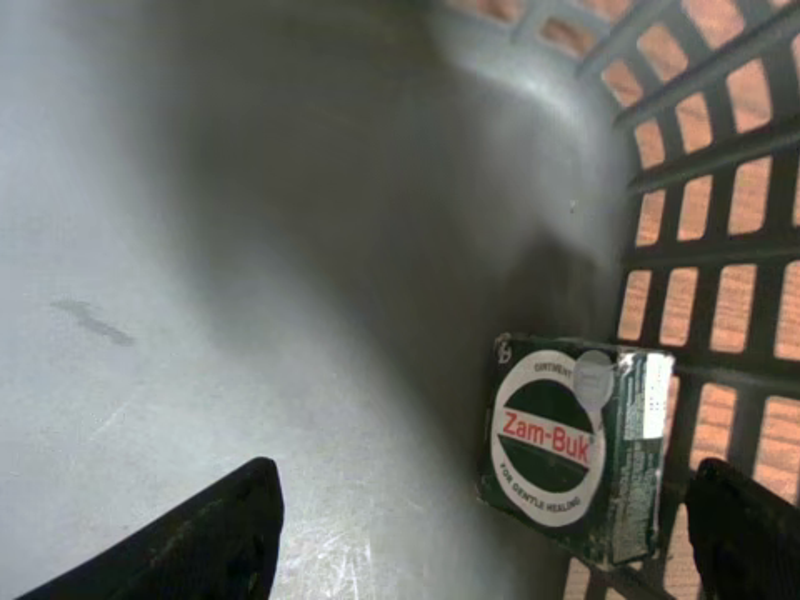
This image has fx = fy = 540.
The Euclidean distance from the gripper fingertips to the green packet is 0.079 m.
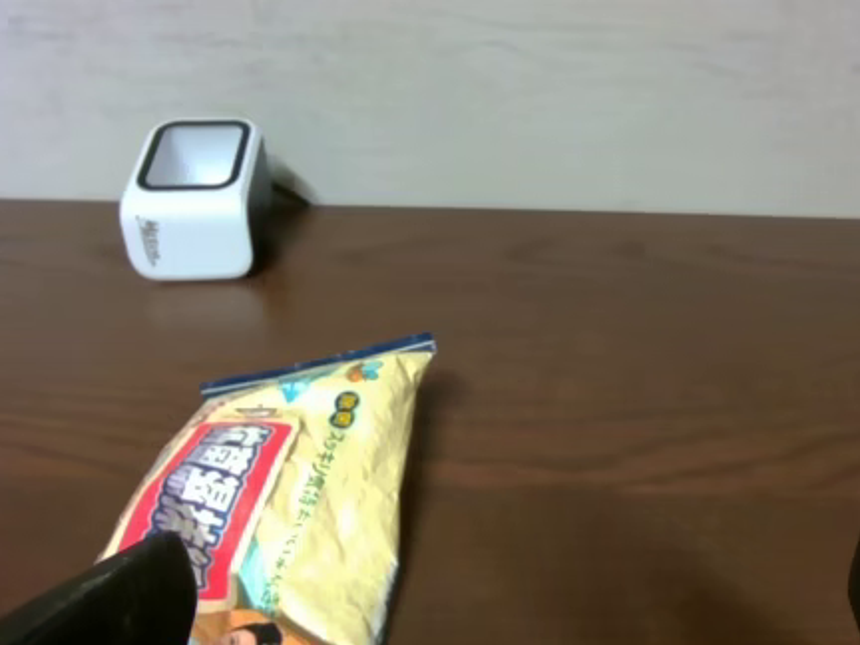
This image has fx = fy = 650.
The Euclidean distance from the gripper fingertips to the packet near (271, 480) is 0.178 m.
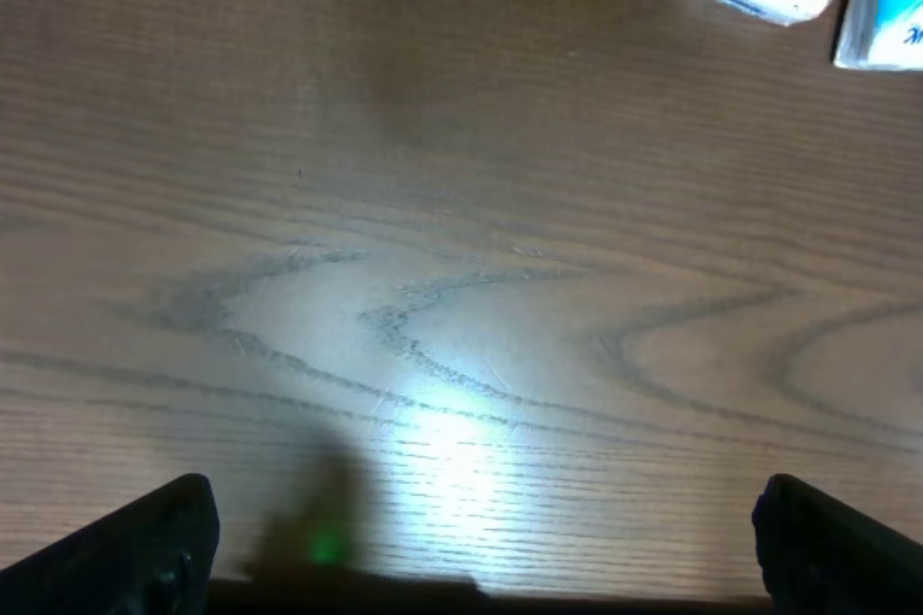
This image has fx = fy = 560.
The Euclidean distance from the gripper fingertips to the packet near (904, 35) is 0.268 m.
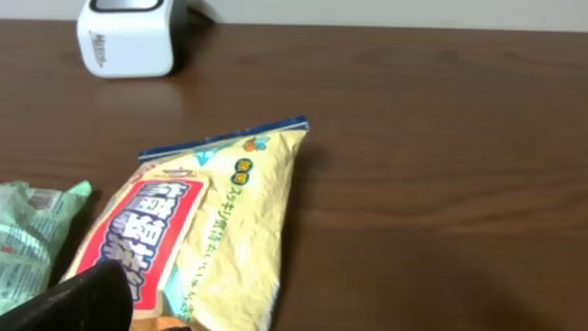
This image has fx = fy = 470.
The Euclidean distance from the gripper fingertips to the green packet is 0.255 m.
